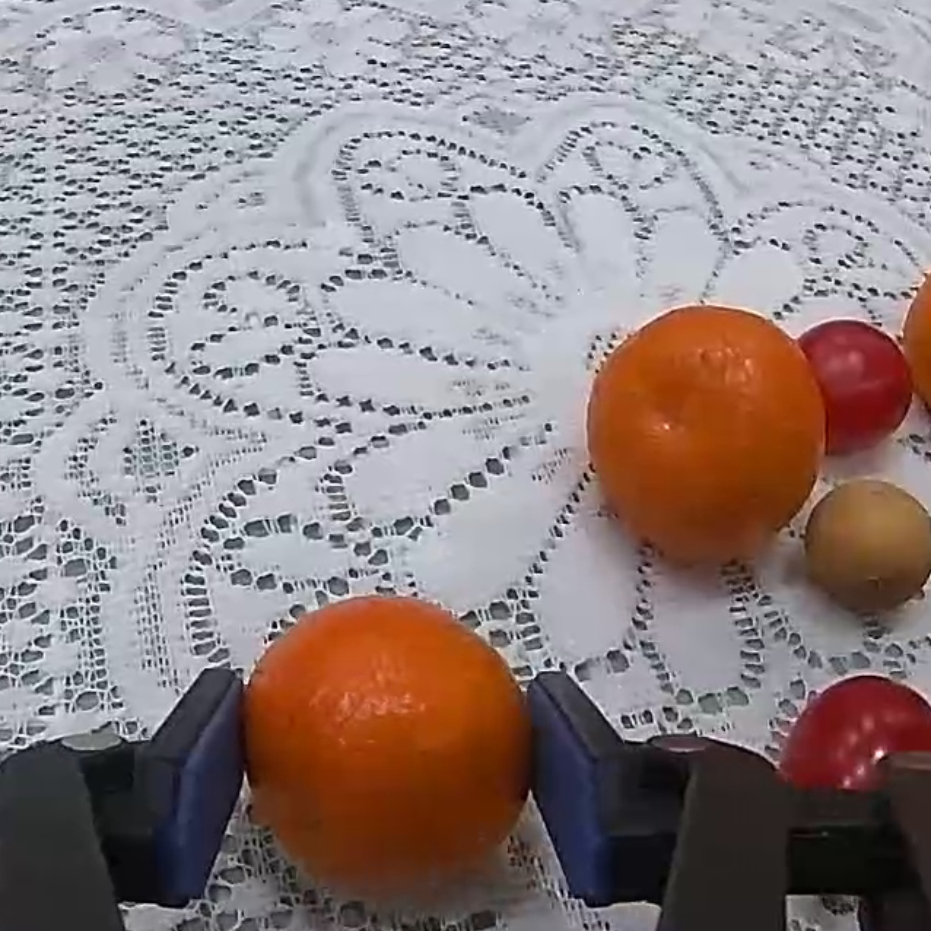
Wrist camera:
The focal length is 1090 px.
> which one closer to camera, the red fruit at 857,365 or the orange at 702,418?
The orange.
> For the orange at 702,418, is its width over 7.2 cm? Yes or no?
No.
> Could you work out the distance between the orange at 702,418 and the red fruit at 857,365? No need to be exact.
~6 cm.
